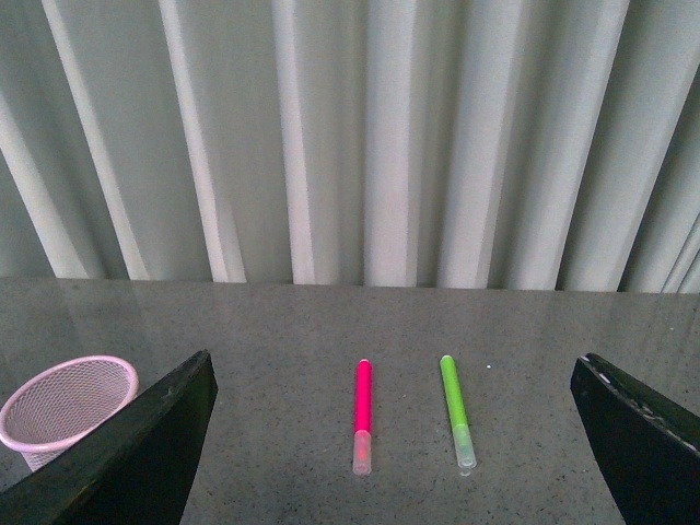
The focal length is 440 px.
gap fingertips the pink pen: 14.2 inches
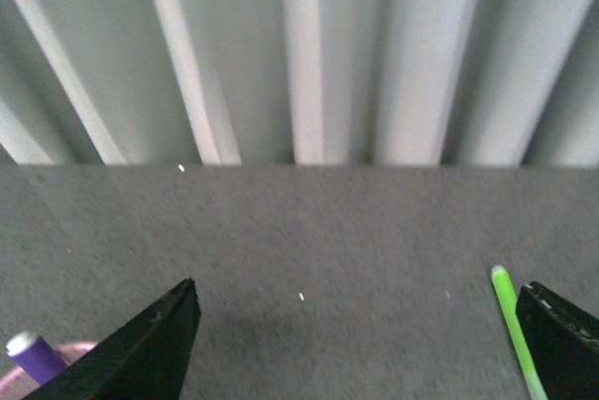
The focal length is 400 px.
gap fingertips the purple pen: 8.3 inches
